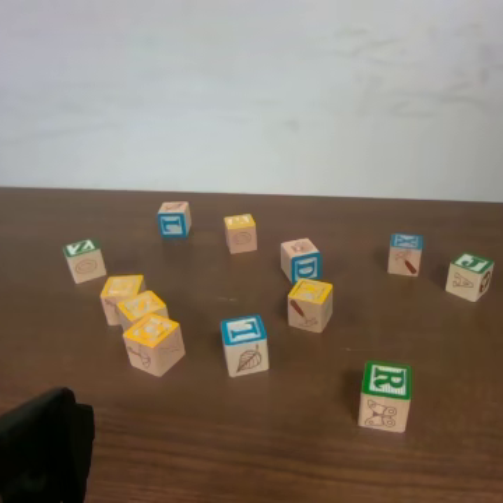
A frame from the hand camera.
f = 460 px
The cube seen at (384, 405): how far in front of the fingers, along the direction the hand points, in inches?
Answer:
Approx. 5.7 in.
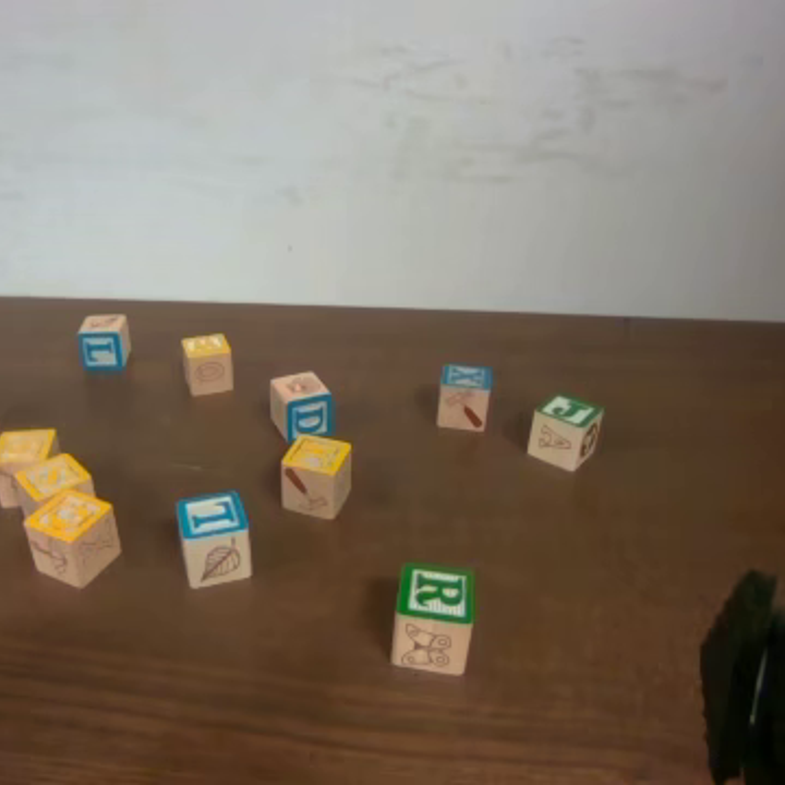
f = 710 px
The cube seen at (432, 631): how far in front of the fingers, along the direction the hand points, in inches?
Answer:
Approx. 5.7 in.
